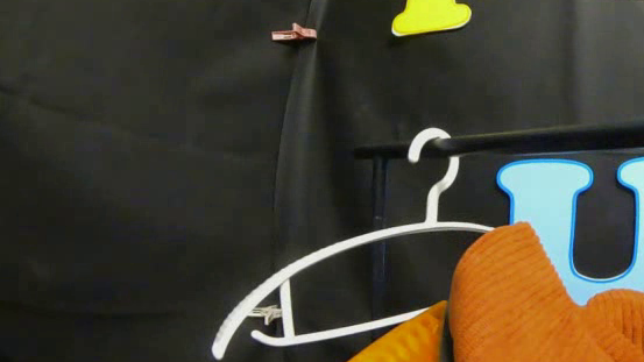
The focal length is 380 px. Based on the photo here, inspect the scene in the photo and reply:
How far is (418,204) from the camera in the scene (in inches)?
26.37

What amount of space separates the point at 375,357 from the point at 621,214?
0.527 m

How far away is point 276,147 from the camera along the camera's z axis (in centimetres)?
93.7

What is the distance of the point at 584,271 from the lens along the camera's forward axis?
0.459 m

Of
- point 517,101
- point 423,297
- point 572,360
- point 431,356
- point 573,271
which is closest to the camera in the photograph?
point 572,360

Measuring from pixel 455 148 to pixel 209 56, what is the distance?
0.694 metres

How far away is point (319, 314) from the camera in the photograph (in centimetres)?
84.6

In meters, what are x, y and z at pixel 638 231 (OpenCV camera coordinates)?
(0.453, 0.107, 0.401)

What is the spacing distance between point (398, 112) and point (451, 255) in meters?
0.340

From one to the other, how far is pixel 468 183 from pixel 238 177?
1.694 ft

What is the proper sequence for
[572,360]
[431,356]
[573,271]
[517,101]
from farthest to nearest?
[517,101] → [573,271] → [431,356] → [572,360]

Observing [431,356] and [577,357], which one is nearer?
[577,357]

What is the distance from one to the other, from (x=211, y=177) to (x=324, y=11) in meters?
0.581

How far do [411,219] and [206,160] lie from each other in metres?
0.459

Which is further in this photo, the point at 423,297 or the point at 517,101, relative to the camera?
the point at 423,297

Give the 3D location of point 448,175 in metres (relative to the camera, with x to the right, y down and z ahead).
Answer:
(0.115, -0.005, 0.326)

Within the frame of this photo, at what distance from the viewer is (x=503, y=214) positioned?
0.558 metres

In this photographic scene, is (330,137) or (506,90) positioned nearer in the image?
(506,90)

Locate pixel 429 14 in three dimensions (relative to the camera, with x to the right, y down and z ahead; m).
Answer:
(0.207, -0.401, 0.692)

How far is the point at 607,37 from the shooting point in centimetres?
43.9

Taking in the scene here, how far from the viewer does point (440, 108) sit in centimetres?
66.6

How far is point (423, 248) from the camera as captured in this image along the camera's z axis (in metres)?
0.673

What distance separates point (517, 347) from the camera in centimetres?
8.8
